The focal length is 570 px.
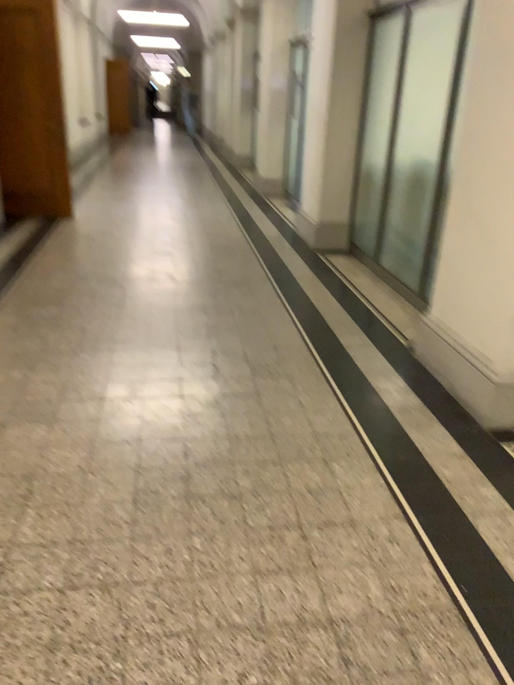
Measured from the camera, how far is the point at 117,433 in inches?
102

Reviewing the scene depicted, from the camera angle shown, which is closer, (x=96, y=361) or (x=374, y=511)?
(x=374, y=511)

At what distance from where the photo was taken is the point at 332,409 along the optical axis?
288 centimetres

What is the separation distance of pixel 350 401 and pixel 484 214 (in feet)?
3.70

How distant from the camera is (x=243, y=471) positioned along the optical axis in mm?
2387

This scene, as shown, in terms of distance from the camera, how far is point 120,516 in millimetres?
2096

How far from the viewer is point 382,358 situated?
3490 millimetres

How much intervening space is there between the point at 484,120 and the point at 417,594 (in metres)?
2.16

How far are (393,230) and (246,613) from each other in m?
3.69

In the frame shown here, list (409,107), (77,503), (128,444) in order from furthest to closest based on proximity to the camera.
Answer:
(409,107), (128,444), (77,503)

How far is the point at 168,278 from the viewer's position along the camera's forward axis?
4.73 m

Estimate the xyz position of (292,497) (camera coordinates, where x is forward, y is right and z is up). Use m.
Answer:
(2.24, 0.13, -0.62)

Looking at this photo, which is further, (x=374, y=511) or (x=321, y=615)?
(x=374, y=511)

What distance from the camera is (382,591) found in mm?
1827

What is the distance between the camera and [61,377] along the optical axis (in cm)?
308

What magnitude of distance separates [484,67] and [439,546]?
2201 millimetres

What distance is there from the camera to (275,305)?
14.0ft

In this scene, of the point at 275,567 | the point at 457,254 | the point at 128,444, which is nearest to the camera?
the point at 275,567

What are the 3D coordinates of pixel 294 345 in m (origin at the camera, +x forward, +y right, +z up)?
(3.59, 0.23, -0.03)

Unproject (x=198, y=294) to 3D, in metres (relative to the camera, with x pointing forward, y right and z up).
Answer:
(4.41, -0.46, 0.36)

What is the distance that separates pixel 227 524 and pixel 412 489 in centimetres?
77

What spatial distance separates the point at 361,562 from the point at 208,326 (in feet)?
7.16

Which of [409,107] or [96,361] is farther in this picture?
[409,107]
